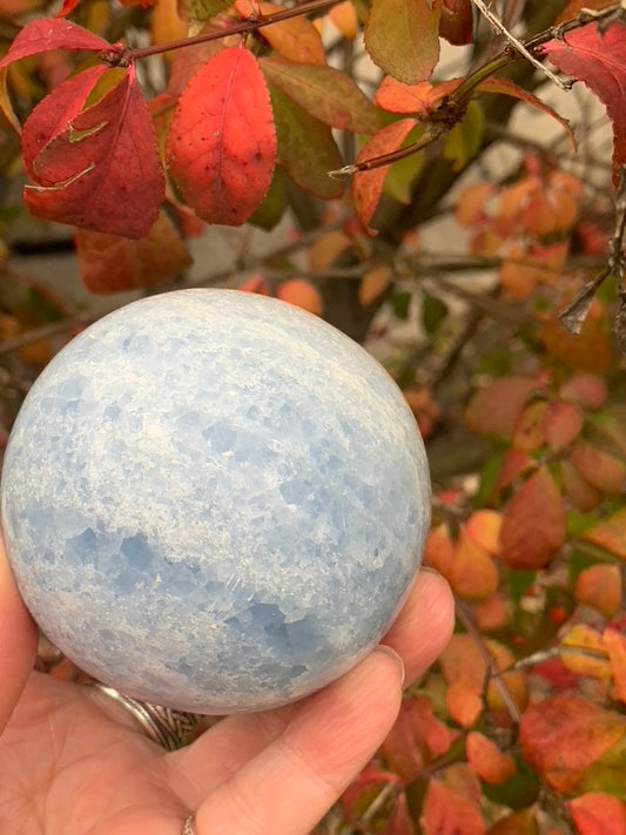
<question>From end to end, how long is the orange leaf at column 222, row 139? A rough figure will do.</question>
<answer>4 centimetres</answer>
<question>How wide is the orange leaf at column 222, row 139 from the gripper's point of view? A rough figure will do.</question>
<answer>2 centimetres</answer>
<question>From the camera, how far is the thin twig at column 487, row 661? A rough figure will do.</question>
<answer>35 centimetres</answer>
